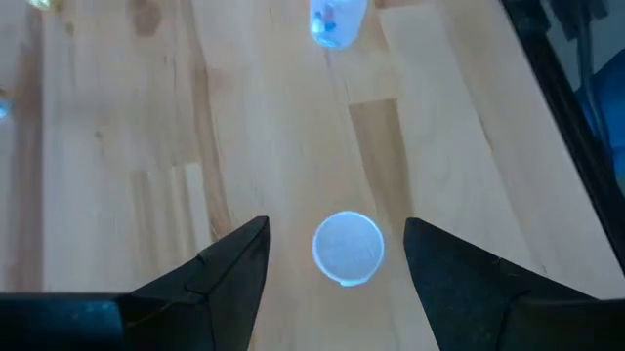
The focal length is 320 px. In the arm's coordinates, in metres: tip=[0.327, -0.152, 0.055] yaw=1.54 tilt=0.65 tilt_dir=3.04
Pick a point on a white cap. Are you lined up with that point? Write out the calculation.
White cap: pixel (348, 242)
Spot straight below the gripper: (341, 235)
Gap right in the picture ≈ 0.003 m
Gap up in the picture ≈ -0.003 m
Picture right, in the arm's axes = (cos(yaw), sin(yaw)) = (cos(1.54), sin(1.54)) = (0.031, 1.000)
Picture up, in the arm's axes = (-sin(yaw), cos(yaw)) = (-1.000, 0.031)
Move = gap right × picture right + gap up × picture up = 0.003 × (0.031, 1.000) + (-0.003) × (-1.000, 0.031) = (0.003, 0.003) m
Goal = tip + move = (0.327, -0.152) + (0.003, 0.003) = (0.330, -0.149) m
Length of the move = √(0.003² + 0.003²) = 0.004 m
Lined up (within 0.02 m)? 0.004 < 0.02, so yes
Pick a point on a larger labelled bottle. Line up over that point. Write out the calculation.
Larger labelled bottle: pixel (337, 15)
Spot straight below the gripper: (341, 235)
Gap right in the picture ≈ 0.006 m
Gap up in the picture ≈ 0.130 m
Picture right, in the arm's axes = (cos(yaw), sin(yaw)) = (cos(1.54), sin(1.54)) = (0.031, 1.000)
Picture up, in the arm's axes = (-sin(yaw), cos(yaw)) = (-1.000, 0.031)
Move = gap right × picture right + gap up × picture up = 0.006 × (0.031, 1.000) + 0.130 × (-1.000, 0.031) = (-0.130, 0.010) m
Goal = tip + move = (0.327, -0.152) + (-0.130, 0.010) = (0.197, -0.142) m
Length of the move = √((-0.130)² + 0.010²) = 0.130 m
Already lined up (within 0.02 m)? 0.130 ≥ 0.02, so no
